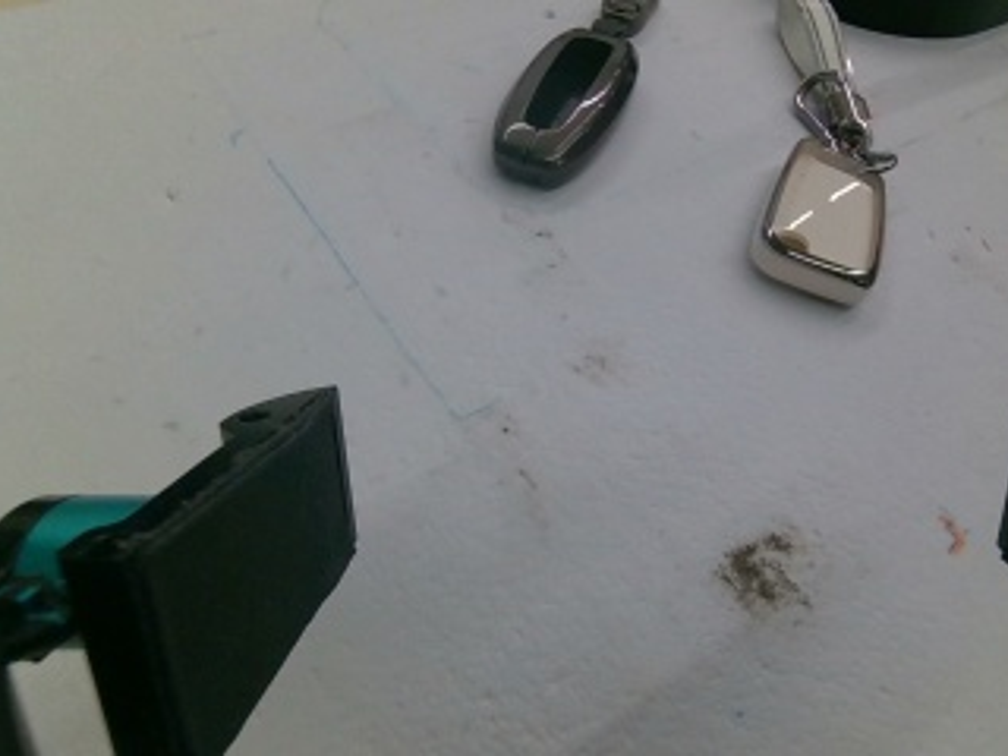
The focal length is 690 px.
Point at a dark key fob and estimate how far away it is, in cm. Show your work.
Location: (565, 102)
Edge pixels: (521, 80), (605, 131)
Size in the image = √((605 − 521)² + (131 − 80)²) = 98 px
Real size ≈ 3.6 cm
Distance from the camera = focal length × real size / size in the image = 690 × 3.6 / 98 = 25.3 cm
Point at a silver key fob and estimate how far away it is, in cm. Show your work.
Location: (817, 234)
Edge pixels: (773, 200), (881, 245)
Size in the image = √((881 − 773)² + (245 − 200)²) = 117 px
Real size ≈ 3.8 cm
Distance from the camera = focal length × real size / size in the image = 690 × 3.8 / 117 = 22.4 cm
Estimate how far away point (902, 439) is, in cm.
19.8
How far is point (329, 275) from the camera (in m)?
0.21
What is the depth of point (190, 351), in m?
0.19
